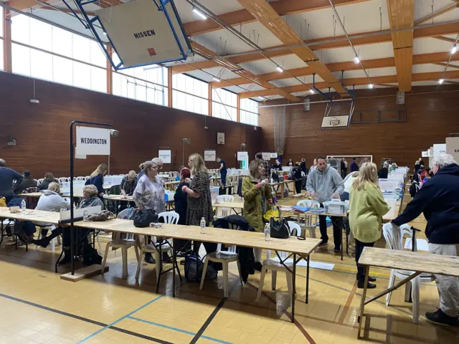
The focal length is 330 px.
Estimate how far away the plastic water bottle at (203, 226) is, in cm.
356.1
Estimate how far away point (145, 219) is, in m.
3.87
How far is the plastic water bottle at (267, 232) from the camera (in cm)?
319.5
